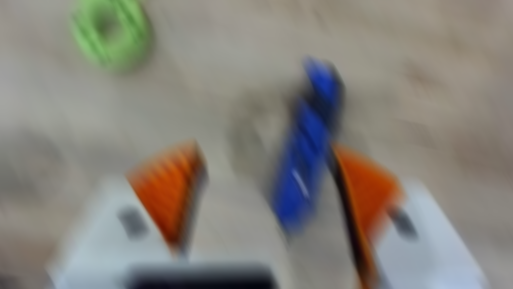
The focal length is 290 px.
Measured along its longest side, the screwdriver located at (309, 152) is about twenty-three centimetres.
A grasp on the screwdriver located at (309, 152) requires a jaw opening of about five centimetres.
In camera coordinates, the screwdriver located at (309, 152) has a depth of thirty-six centimetres.
